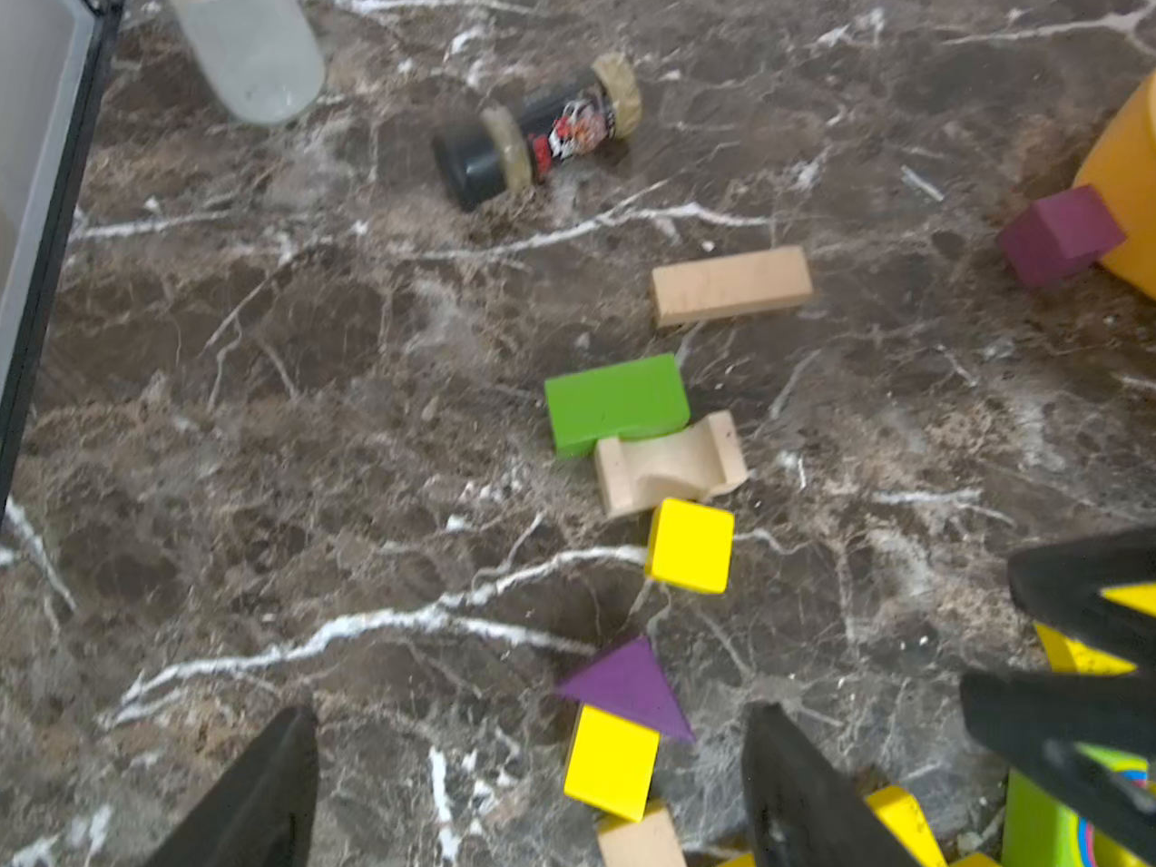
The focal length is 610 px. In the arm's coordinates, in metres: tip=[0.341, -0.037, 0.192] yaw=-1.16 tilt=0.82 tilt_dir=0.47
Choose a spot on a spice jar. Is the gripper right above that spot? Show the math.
Spice jar: at (538, 128)
Spot straight below the gripper: (554, 666)
Offset right in the image ≈ -0.003 m
Offset up in the image ≈ 0.235 m
Image right, in the arm's axes = (cos(yaw), sin(yaw)) = (cos(-1.16), sin(-1.16)) = (0.399, -0.917)
Image up, in the arm's axes = (-sin(yaw), cos(yaw)) = (0.917, 0.399)
Move = offset right × image right + offset up × image up = -0.003 × (0.399, -0.917) + 0.235 × (0.917, 0.399) = (0.214, 0.097) m
New position = tip + move = (0.341, -0.037) + (0.214, 0.097) = (0.555, 0.060) m
Length of the move = √(0.214² + 0.097²) = 0.235 m
Lined up (within 0.02 m)? 0.235 ≥ 0.02, so no
